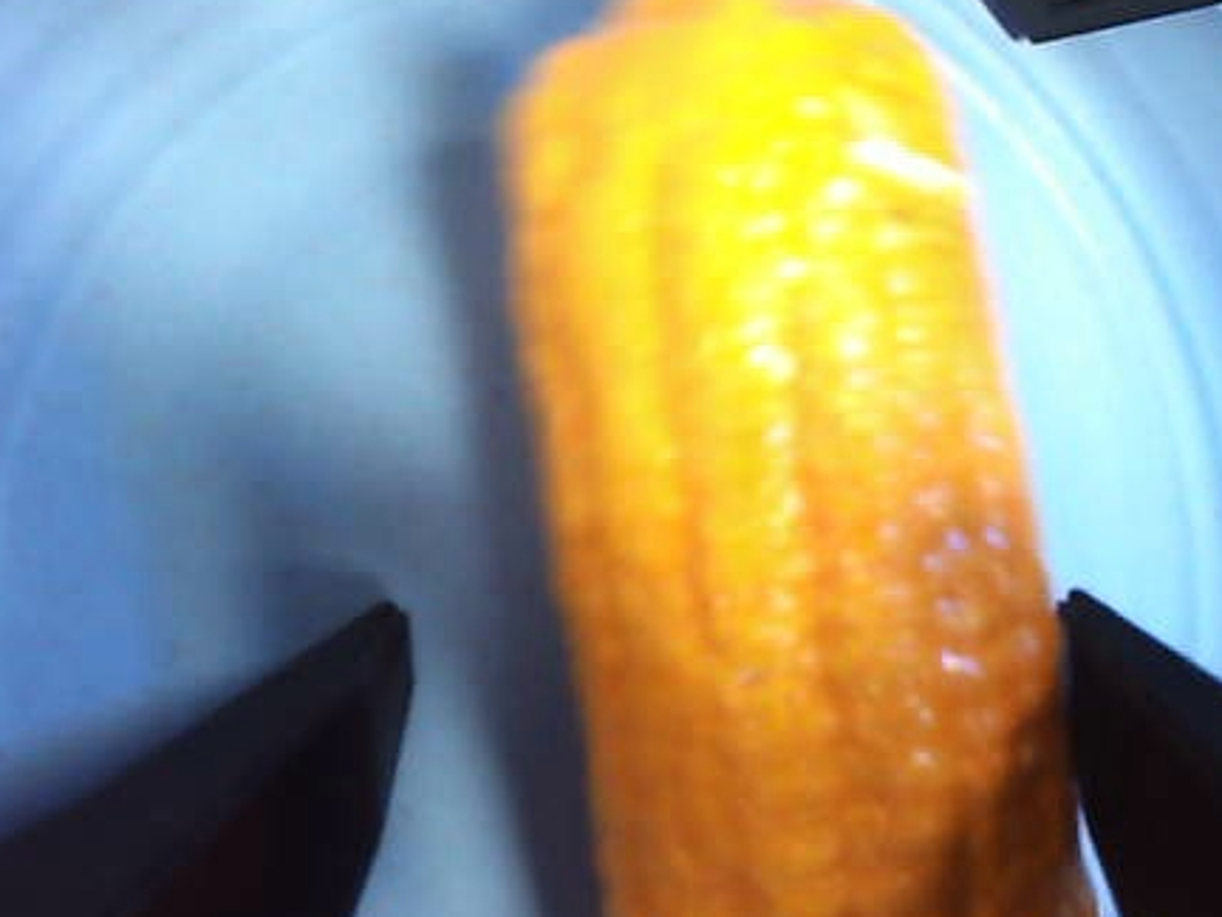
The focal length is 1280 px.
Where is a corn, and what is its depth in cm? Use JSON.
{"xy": [787, 578], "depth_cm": 10.4}
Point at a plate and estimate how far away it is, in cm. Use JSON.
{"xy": [148, 213], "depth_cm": 13.4}
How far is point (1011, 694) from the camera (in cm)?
10.8
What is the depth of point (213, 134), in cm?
13.9
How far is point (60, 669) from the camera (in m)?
0.122
